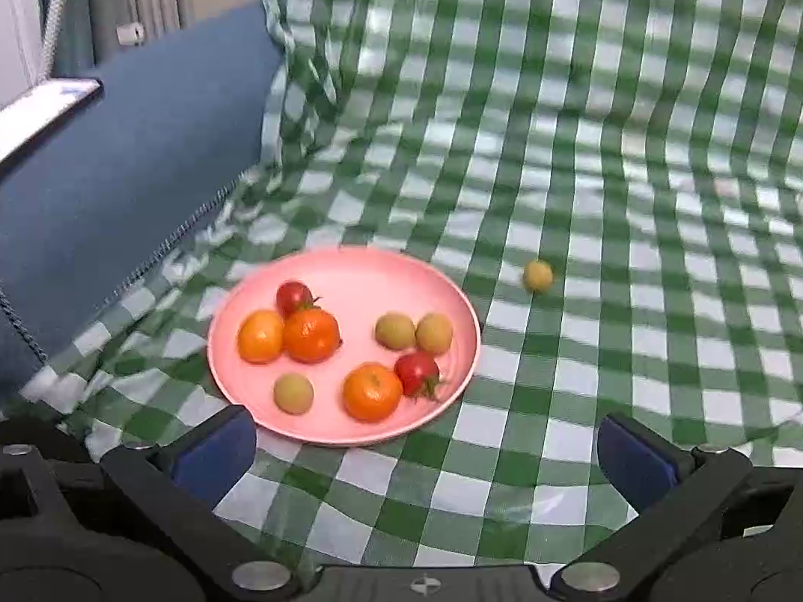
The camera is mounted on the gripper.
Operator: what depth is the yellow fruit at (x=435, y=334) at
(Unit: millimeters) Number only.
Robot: 416
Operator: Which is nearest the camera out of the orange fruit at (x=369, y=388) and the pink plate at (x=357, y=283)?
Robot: orange fruit
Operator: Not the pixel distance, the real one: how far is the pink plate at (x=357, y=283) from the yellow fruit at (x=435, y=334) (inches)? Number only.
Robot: 3.8
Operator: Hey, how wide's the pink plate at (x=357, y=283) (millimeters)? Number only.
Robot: 200
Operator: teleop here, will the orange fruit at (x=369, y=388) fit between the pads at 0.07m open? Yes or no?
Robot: yes
